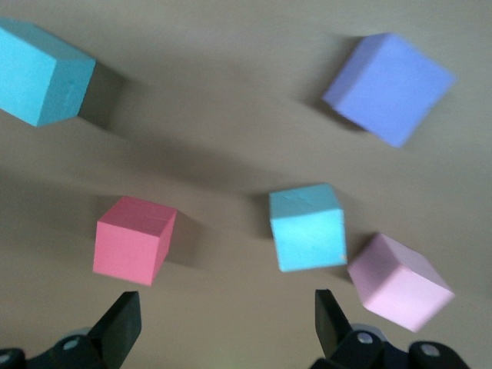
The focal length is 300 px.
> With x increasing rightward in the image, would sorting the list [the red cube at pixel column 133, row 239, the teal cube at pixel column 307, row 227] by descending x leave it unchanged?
no
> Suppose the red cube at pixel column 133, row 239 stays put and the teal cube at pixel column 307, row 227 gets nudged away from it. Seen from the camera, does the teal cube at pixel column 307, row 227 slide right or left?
right
